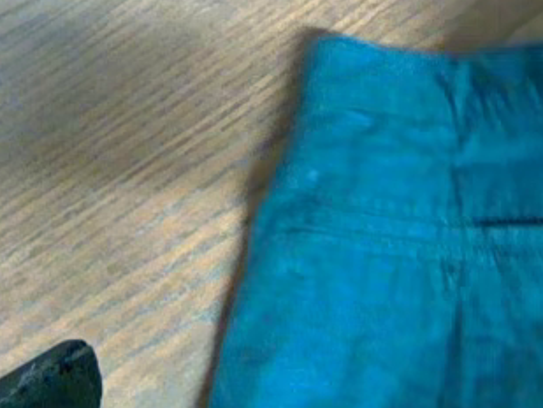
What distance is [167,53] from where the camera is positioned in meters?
0.313

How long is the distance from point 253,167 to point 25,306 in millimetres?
128

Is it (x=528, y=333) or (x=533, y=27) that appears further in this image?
(x=533, y=27)

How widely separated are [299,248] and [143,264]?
7.8cm

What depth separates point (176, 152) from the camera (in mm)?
304

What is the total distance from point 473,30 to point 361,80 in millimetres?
78

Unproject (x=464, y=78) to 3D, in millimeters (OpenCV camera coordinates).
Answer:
(110, -71, 310)

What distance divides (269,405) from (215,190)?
0.108 m

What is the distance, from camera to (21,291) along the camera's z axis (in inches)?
11.47

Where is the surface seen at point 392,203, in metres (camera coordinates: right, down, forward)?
(0.064, -0.001, 0.296)

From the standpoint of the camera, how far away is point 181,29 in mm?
316

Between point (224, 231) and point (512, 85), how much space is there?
7.01 inches

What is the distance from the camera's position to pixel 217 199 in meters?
0.301

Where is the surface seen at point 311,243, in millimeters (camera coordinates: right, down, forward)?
(21, 20, 293)

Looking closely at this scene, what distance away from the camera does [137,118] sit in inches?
12.08

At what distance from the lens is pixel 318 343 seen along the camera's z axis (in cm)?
28.3

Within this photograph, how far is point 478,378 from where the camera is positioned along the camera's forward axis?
28.1 cm

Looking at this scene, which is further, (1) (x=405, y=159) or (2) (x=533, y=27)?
(2) (x=533, y=27)

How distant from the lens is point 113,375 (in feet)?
0.936

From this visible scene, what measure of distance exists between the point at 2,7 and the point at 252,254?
0.188 metres
